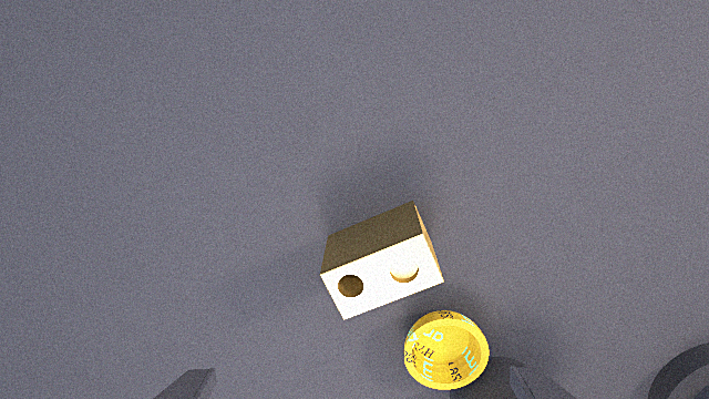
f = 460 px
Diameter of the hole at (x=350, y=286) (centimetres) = 1.4
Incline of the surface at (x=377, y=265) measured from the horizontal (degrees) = 0
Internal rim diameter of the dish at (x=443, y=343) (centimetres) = 4.6
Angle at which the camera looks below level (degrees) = 71
